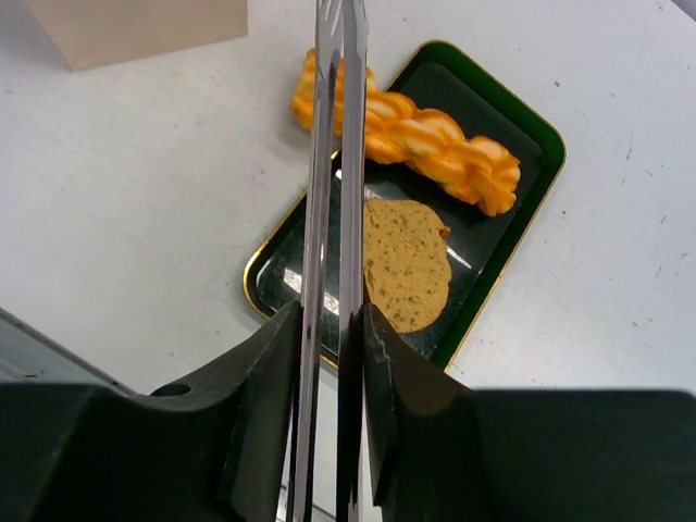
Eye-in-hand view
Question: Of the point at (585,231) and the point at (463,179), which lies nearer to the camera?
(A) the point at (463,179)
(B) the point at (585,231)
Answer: (A)

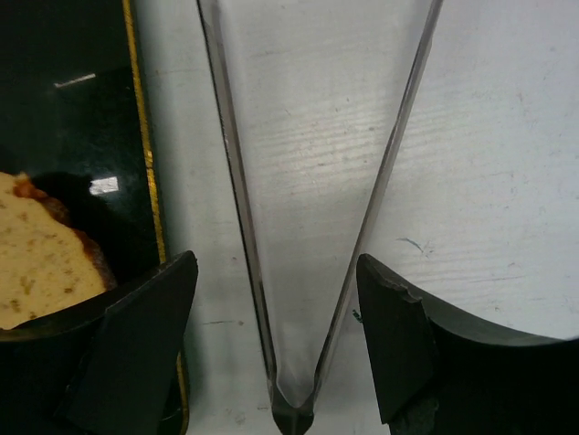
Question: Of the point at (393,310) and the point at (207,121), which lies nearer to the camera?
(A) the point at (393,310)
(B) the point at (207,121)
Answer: (A)

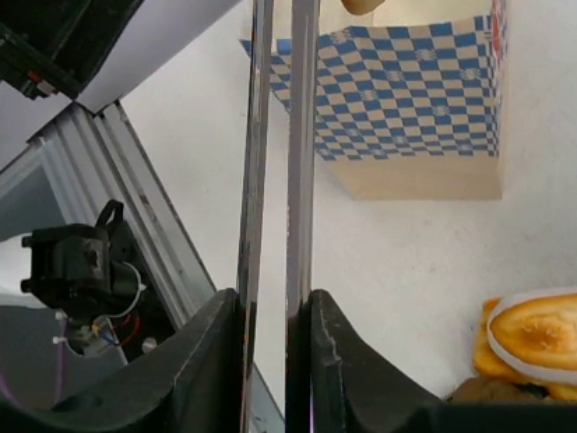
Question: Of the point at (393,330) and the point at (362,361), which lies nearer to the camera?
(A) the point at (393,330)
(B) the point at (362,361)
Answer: (B)

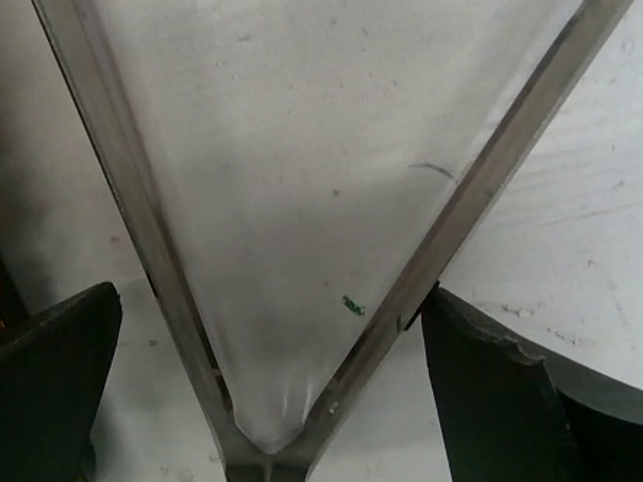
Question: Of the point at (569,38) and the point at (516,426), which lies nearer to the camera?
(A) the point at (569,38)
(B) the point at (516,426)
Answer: (B)

